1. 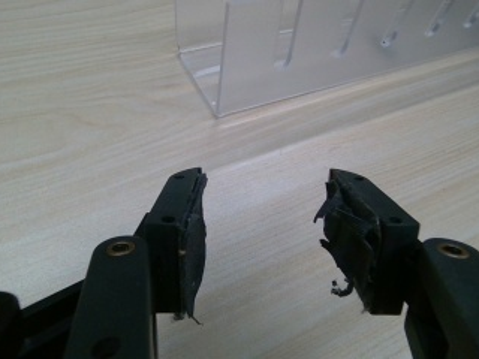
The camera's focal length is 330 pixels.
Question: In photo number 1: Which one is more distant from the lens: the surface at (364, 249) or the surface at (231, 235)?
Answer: surface at (231, 235)

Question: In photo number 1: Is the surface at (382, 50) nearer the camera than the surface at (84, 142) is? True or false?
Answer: False

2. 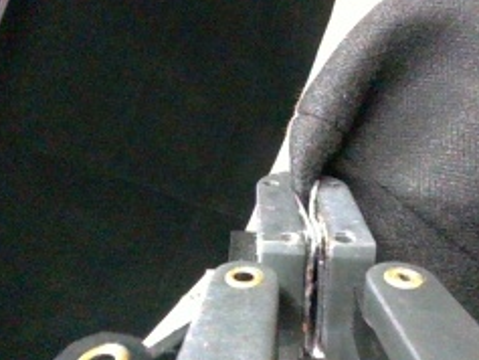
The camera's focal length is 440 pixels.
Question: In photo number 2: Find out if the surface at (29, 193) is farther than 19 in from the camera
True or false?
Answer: True

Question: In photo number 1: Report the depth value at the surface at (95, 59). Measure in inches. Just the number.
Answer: 8.5

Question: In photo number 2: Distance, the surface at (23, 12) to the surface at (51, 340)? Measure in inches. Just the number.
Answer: 35.8

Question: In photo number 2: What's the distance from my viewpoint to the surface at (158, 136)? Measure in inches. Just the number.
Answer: 50.1

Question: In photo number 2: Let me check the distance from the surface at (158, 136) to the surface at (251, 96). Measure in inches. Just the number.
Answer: 12.5

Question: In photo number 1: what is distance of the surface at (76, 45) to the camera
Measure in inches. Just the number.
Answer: 8.7

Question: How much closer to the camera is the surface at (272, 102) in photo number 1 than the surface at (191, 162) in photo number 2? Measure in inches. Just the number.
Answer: 44.4

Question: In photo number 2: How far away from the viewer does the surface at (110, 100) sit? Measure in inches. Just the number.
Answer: 46.7

